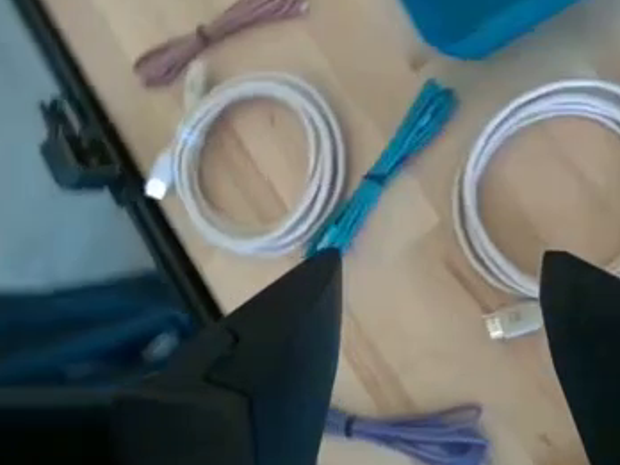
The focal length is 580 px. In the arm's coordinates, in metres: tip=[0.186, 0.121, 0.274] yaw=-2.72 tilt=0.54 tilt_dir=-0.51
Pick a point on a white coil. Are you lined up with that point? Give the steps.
White coil: at (569, 191)
Spot straight below the gripper: (558, 234)
Offset right in the picture ~ 0.007 m
Offset up in the picture ~ 0.029 m
Picture right, in the arm's axes = (cos(yaw), sin(yaw)) = (cos(-2.72), sin(-2.72)) = (-0.912, -0.409)
Picture up, in the arm's axes = (-sin(yaw), cos(yaw)) = (0.409, -0.912)
Move = offset right * picture right + offset up * picture up = 0.007 * (-0.912, -0.409) + 0.029 * (0.409, -0.912) = (0.005, -0.029) m
Target = tip + move = (0.186, 0.121) + (0.005, -0.029) = (0.191, 0.092) m
Distance to move = sqrt(0.005**2 + (-0.029)**2) = 0.029 m
Lined up (within 0.02 m)? 0.029 >= 0.02, so no
